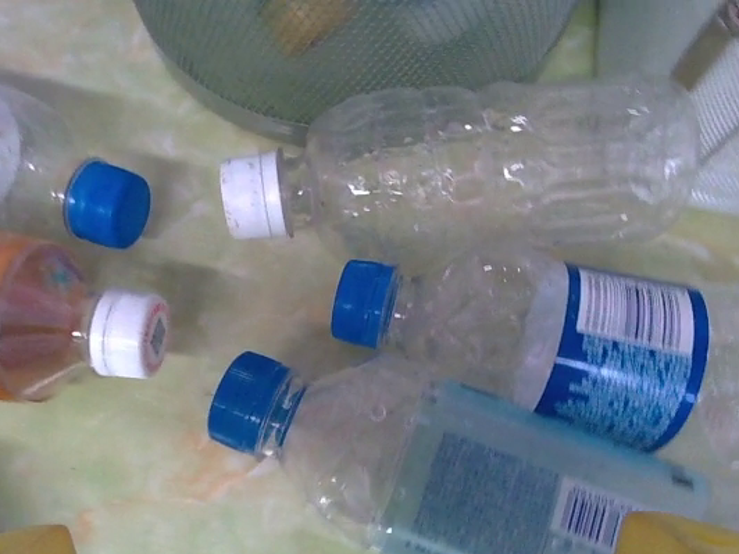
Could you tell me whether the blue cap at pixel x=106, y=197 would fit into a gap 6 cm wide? Yes.
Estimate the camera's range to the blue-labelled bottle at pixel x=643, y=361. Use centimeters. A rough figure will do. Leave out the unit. 16
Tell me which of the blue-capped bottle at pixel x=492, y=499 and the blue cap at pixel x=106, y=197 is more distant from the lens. blue cap
